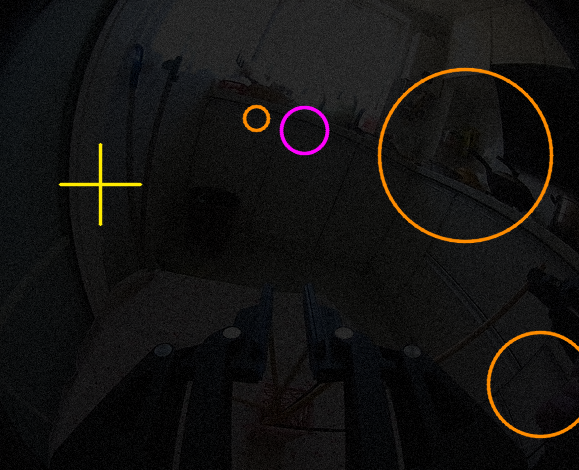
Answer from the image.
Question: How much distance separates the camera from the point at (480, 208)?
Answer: 0.644 m

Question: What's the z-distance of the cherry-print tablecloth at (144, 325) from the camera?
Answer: 0.349 m

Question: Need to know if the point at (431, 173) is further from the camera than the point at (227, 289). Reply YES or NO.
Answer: YES

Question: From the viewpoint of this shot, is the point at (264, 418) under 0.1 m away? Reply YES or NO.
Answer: NO

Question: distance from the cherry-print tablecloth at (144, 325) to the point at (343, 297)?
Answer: 0.973 m

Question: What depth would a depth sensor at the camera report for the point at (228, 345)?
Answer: 0.071 m

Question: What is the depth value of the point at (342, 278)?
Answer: 1.293 m

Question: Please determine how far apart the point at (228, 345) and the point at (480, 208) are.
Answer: 0.984 m

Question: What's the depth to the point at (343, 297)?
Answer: 1.124 m

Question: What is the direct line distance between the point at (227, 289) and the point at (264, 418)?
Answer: 0.354 m

